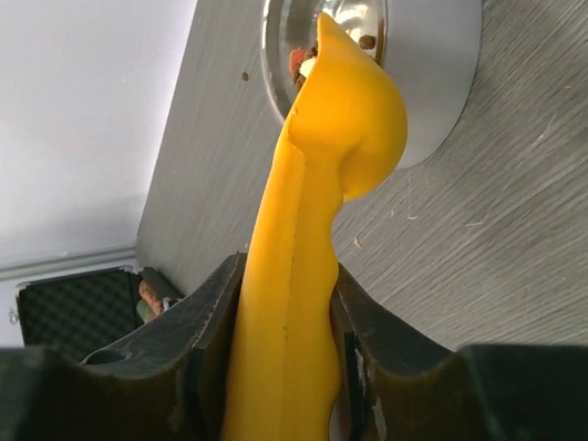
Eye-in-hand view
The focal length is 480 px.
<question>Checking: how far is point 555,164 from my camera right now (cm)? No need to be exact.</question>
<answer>approximately 22 centimeters</answer>
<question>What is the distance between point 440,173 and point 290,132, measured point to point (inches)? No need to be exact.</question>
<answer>approximately 6 inches</answer>
